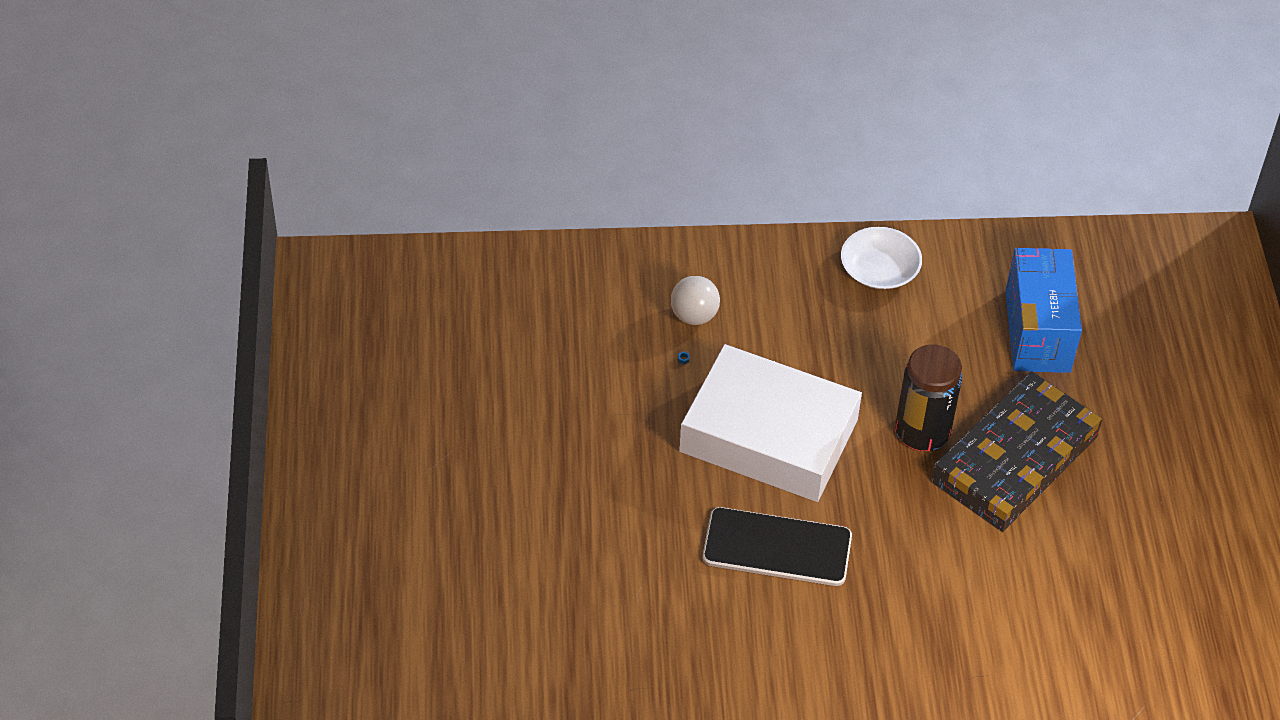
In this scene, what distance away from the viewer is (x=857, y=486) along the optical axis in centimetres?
266.7

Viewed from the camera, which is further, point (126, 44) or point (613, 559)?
point (126, 44)

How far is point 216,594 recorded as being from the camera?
11.753 feet

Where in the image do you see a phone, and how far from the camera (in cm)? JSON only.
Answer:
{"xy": [777, 546], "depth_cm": 260.5}

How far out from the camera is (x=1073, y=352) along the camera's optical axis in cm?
274.3

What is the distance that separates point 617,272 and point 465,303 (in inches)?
7.23

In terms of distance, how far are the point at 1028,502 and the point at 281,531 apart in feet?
2.664

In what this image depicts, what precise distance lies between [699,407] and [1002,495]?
1.125ft

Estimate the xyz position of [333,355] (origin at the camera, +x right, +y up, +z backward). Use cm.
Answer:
(-35.0, 0.5, -276.4)

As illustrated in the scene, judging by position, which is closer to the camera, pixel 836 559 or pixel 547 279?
pixel 836 559

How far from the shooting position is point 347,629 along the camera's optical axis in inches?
99.89

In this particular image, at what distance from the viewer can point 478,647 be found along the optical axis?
2.527 meters

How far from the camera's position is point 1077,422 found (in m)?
2.682

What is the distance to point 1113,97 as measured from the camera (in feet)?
14.001

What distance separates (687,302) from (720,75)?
158.0cm

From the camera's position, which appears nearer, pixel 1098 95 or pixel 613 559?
pixel 613 559

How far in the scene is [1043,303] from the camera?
273.4cm

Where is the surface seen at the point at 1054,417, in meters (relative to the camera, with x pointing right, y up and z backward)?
(0.460, -0.064, -2.686)
